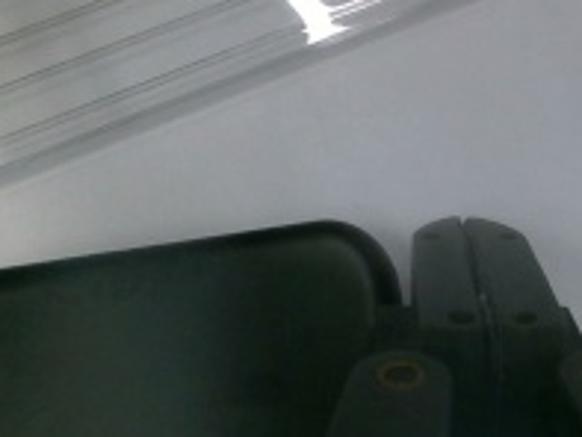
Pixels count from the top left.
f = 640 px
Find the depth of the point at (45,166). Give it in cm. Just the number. 12.7
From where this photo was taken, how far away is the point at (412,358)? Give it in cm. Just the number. 6.9
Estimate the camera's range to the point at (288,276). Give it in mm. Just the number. 93
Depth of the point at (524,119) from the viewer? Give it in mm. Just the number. 114
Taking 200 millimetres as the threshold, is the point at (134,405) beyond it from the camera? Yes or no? no
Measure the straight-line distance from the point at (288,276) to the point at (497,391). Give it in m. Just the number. 0.035
